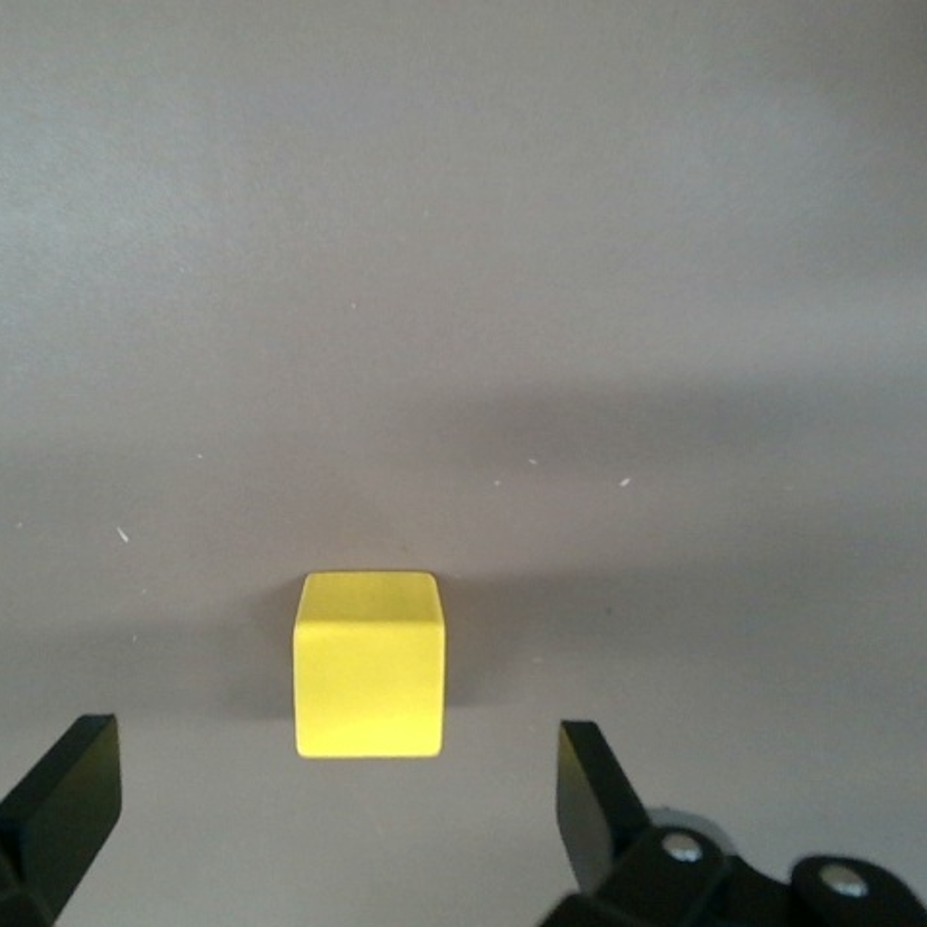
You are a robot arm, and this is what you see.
To get my fingers lined up with the block at <369, 665>, which way and how far do I move sideways? Tell me briefly.

Approximately 0.3cm to the right.

How far forward of the tool tip is the block at <369, 665>, along the tool axis? Tell me briefly.

Something like 8.4cm.

